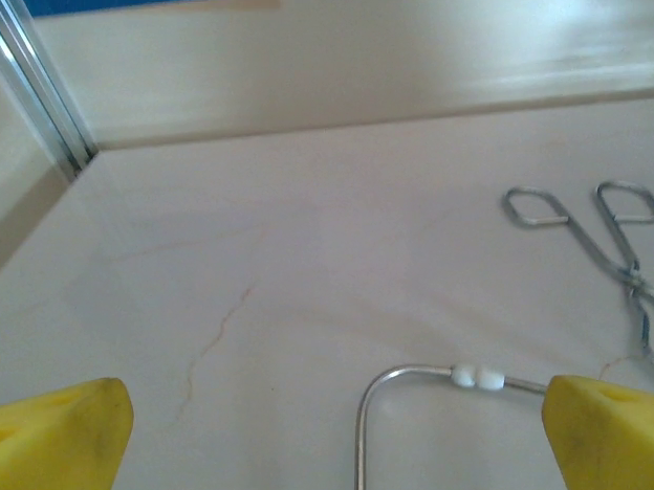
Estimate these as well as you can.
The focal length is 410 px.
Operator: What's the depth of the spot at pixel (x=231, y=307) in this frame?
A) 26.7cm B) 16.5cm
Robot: A
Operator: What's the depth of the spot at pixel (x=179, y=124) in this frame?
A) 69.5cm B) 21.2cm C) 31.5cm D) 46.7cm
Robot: D
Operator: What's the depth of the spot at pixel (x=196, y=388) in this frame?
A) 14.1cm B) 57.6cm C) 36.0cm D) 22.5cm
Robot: D
